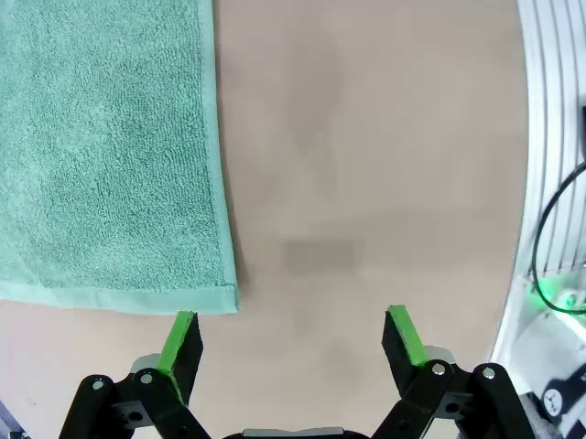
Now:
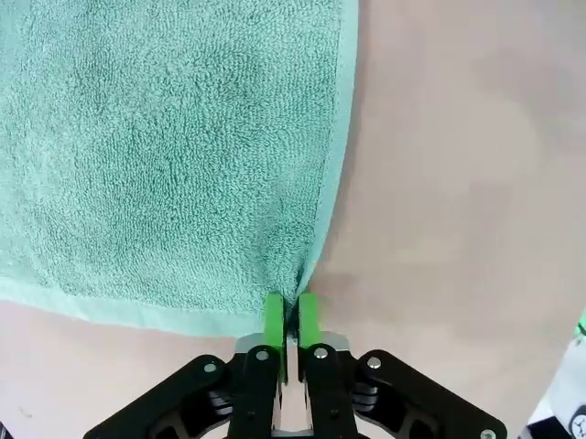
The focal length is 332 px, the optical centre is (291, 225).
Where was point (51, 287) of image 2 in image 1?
[35, 284]
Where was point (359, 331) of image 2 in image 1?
[256, 303]
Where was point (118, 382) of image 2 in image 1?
[91, 359]
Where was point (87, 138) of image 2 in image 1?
[46, 169]
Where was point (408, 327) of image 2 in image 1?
[299, 299]
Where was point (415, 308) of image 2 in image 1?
[300, 281]
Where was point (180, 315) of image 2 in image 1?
[124, 296]
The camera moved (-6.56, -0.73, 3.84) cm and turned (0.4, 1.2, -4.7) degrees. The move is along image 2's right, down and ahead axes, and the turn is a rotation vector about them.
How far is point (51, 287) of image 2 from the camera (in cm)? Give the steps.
Same point in image 1: (35, 284)
Lens distortion: too large to triangulate
Depth ≈ 16.8 cm
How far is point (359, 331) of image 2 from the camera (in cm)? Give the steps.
Same point in image 1: (256, 303)
Lens distortion: small
With the camera's turn undone = (256, 303) rotated by (-0.4, -1.2, 4.7) degrees = (242, 302)
Shift in x = 242 - 359 = -117 px
Pixels from centre = 242 - 291 = -49 px
Depth = (focal length × move right - pixels from centre × move ahead) / shift = (332 × (-6.56) - (-49) × 3.84) / (-117) = (-2177.92 - (-188.16)) / (-117) = -1989.76 / (-117) = 17.0 cm
